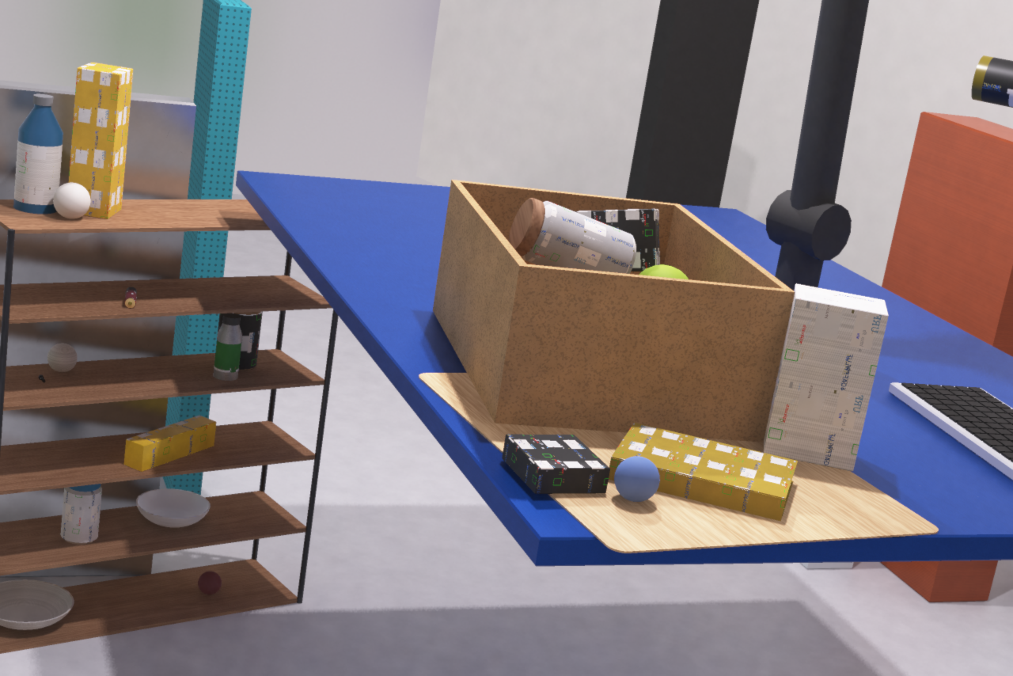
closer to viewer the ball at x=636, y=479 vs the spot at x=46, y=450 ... the ball at x=636, y=479
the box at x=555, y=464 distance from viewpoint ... 1.51 meters
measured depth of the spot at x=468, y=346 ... 1.82 meters
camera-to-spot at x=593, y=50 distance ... 6.00 meters
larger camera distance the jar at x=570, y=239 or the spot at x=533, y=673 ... the spot at x=533, y=673
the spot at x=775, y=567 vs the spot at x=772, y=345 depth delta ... 1.76 meters
